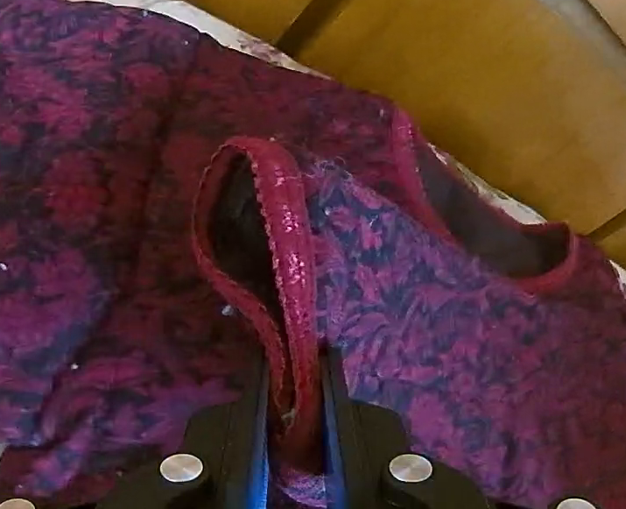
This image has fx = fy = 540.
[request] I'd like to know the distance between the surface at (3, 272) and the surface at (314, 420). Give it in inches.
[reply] 3.2 in.
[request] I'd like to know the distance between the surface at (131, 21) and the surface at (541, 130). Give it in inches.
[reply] 12.9 in.
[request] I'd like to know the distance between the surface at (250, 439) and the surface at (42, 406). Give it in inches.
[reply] 2.5 in.
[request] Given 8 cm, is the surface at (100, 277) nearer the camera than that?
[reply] No.
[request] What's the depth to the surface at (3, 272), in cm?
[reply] 11.6 cm.
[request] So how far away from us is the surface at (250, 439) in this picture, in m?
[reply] 0.084 m.
